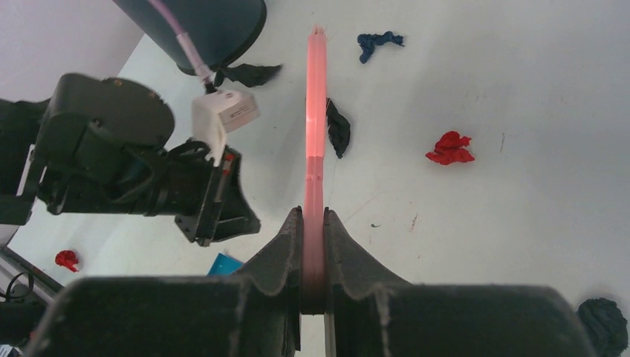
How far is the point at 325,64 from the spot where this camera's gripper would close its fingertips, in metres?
0.077

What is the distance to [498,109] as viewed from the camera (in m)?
0.394

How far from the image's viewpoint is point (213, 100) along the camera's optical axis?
0.299 m

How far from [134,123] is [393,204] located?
28.9 centimetres

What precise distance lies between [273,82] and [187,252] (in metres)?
0.317

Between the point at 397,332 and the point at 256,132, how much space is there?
1.696ft

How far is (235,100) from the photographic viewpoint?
299 mm

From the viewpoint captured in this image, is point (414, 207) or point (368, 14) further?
point (368, 14)

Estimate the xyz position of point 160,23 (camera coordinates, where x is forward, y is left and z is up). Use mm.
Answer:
(546, 270, 267)

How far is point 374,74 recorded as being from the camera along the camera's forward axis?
0.489 m

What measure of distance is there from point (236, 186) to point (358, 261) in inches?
10.57

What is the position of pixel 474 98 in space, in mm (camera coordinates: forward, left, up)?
(412, -202, 103)

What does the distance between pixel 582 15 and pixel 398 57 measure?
23.0cm

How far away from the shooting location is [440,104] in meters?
0.426

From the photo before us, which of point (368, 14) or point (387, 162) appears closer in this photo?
point (387, 162)

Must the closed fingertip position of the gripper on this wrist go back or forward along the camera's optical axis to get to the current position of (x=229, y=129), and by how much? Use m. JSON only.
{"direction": "forward", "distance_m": 0.153}

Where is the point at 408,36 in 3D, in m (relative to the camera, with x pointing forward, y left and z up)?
(0.494, -0.140, 0.220)

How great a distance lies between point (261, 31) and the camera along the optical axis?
64.0 centimetres

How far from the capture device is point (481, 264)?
0.333m

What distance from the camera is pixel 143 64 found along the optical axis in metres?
0.764

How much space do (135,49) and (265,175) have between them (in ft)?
1.962

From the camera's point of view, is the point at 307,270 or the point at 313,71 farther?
the point at 313,71

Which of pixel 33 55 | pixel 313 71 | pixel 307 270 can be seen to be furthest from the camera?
pixel 33 55

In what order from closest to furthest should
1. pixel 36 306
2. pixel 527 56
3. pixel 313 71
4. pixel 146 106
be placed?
pixel 313 71 → pixel 146 106 → pixel 527 56 → pixel 36 306

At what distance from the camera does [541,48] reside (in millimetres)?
405

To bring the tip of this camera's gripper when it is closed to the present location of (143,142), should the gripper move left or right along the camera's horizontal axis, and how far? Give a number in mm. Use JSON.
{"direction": "left", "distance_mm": 123}

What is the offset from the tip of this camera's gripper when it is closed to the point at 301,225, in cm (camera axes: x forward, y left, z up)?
(-2.6, 0.5, -0.1)
